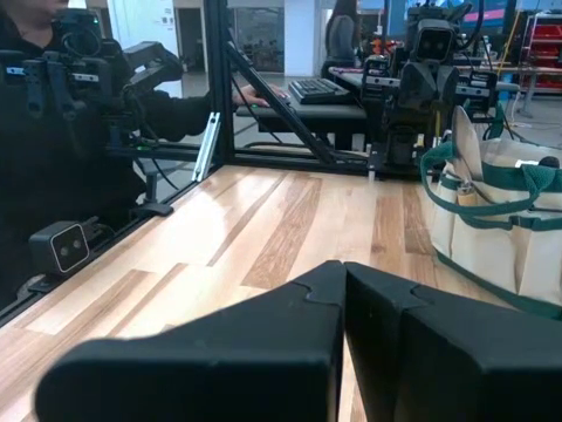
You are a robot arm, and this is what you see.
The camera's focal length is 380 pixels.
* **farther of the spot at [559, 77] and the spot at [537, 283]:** spot at [559, 77]
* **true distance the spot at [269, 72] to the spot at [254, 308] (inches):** 193.0
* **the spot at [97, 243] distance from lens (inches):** 20.0
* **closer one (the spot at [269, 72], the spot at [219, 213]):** spot at [219, 213]
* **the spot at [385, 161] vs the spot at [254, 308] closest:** spot at [254, 308]
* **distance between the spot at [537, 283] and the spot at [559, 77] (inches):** 213.2
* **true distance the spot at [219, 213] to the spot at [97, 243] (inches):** 6.6
